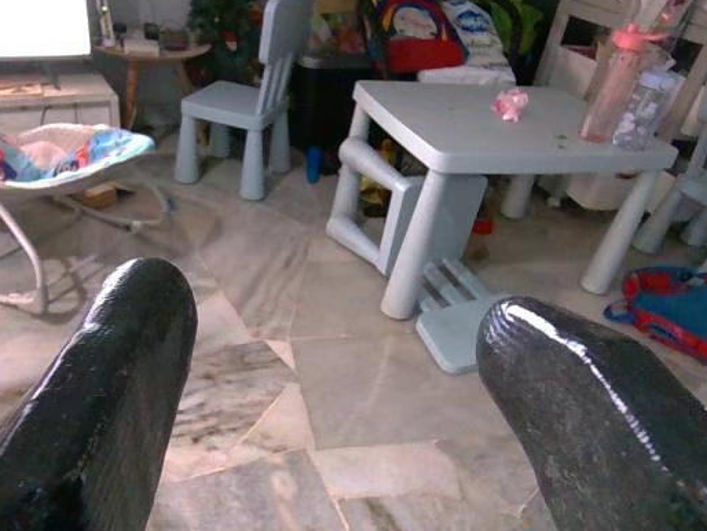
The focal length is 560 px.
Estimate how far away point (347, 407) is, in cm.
117.0
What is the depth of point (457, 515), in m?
1.01
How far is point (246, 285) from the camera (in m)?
1.46
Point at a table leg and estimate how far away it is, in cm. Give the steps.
Position in the image: (597, 278)
Edges: (591, 291), (651, 171)
Span in pixels = sqrt((651 - 591)^2 + (291 - 171)^2) = 134 px
Physical span ≈ 36.3 cm
Distance = focal length * physical span / span in pixels = 560 * 36.3 / 134 = 151.7 cm
